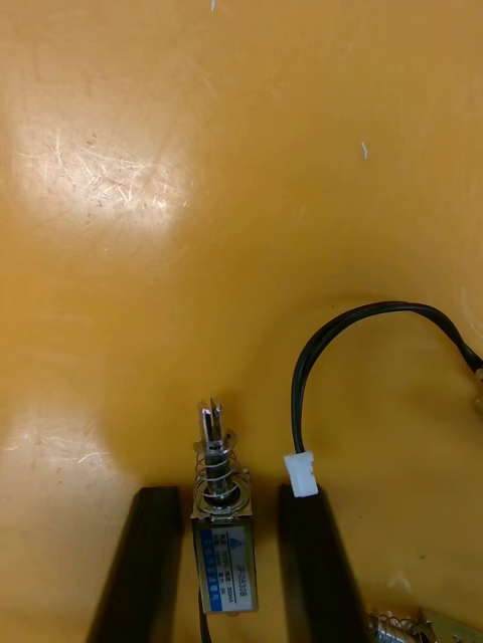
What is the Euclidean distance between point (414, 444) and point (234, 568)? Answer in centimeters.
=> approx. 5.3 cm
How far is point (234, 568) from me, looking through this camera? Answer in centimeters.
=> approx. 9.4 cm
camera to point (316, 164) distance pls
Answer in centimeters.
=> approx. 8.1 cm
